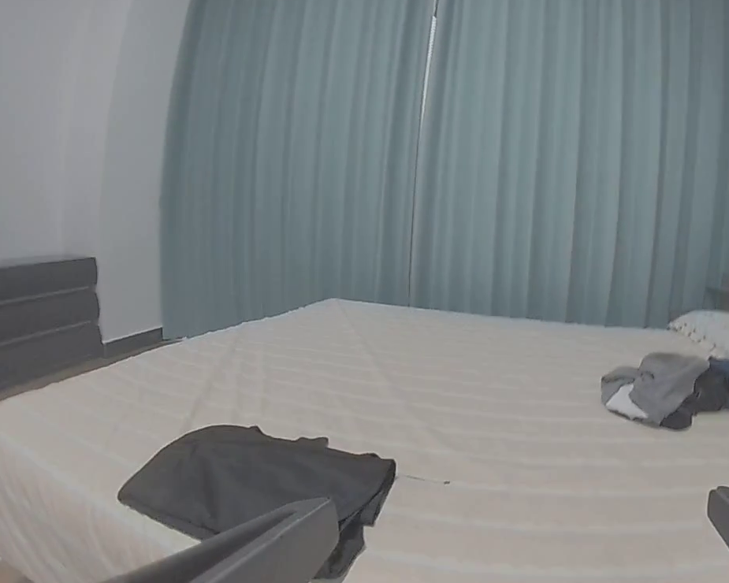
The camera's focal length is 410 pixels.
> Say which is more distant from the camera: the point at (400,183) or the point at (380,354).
the point at (400,183)
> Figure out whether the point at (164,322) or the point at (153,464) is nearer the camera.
the point at (153,464)
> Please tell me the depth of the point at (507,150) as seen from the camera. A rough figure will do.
1.8 meters
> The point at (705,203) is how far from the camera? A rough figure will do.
1.5 meters
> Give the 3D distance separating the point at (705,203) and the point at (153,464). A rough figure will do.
2.2 meters
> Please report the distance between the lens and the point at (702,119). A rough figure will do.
1.4 meters
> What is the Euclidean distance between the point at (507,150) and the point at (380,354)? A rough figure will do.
1.2 meters
